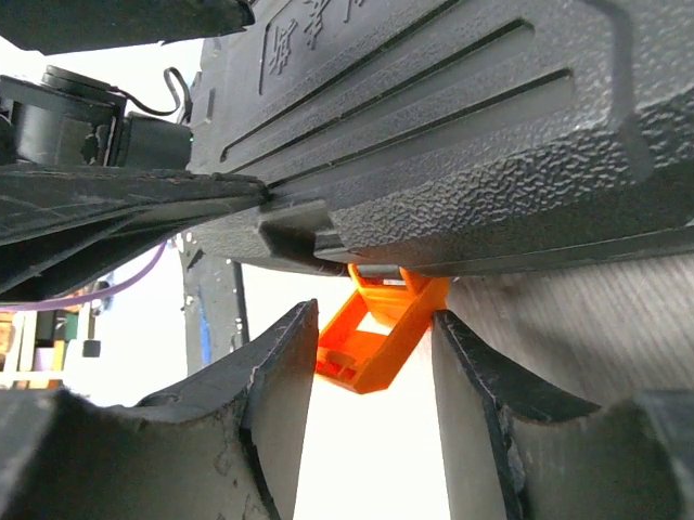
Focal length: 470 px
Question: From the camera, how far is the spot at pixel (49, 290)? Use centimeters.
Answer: It's roughly 14.8 centimeters from the lens.

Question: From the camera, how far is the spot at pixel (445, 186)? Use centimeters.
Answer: It's roughly 8.5 centimeters from the lens.

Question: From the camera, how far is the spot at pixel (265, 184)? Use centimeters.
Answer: It's roughly 14.6 centimeters from the lens.

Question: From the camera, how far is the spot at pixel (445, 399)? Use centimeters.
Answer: It's roughly 10.7 centimeters from the lens.

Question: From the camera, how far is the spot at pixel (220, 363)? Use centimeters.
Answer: It's roughly 9.6 centimeters from the lens.

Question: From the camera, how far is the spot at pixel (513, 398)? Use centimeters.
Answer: It's roughly 7.2 centimeters from the lens.

